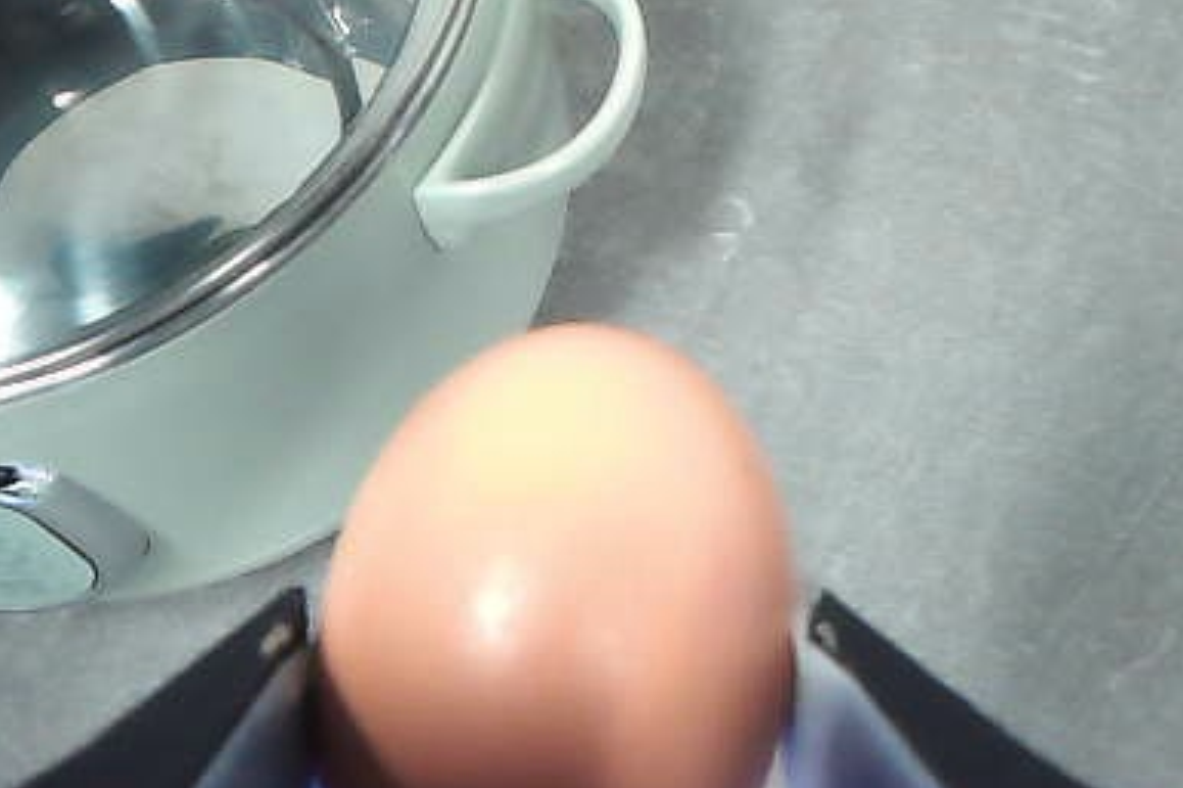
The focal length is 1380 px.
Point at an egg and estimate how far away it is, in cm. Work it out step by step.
Pixel: (559, 636)
Opposite edges: (320, 650), (792, 650)
Size in the image = 792 - 320 = 472 px
Physical size ≈ 3.9 cm
Depth = focal length × physical size / size in the image = 1380 × 3.9 / 472 = 11.4 cm
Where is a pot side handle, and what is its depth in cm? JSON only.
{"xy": [455, 206], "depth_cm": 28.9}
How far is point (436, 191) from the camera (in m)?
0.288
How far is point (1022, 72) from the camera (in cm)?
42.5
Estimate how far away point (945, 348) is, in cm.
38.8
